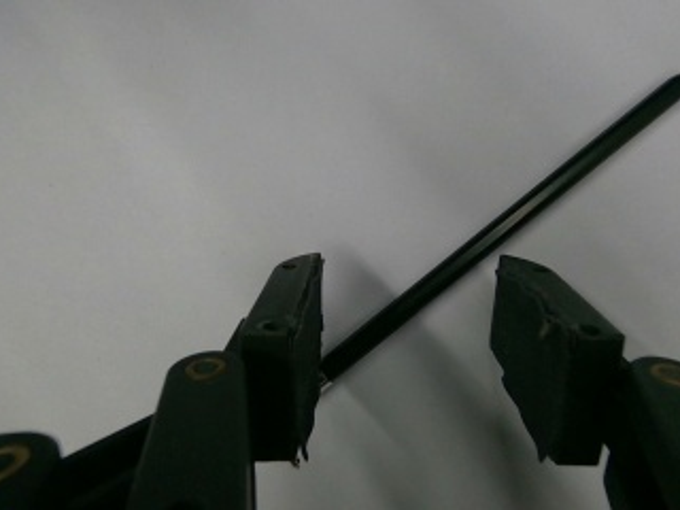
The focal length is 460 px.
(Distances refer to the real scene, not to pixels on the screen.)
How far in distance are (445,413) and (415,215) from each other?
47mm

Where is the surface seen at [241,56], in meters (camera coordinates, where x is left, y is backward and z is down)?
(0.027, -0.128, -0.054)

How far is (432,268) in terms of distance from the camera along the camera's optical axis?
110 mm

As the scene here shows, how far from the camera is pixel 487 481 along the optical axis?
0.100 m

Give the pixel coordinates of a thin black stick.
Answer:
[508, 228]

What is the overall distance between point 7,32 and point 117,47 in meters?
0.036

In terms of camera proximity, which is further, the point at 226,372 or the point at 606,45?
the point at 606,45

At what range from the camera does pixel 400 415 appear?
0.106 meters

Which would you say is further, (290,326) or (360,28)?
(360,28)

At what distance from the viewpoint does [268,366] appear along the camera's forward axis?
6.8cm

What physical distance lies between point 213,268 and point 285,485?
55 mm

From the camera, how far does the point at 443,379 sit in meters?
0.105

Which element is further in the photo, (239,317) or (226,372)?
(239,317)

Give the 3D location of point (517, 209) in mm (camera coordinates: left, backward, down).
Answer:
(-42, -108, -11)

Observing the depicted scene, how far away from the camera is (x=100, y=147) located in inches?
5.06

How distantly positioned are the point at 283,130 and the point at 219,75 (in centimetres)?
2.5

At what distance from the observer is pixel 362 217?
11.5 centimetres

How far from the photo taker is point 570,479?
3.70 inches
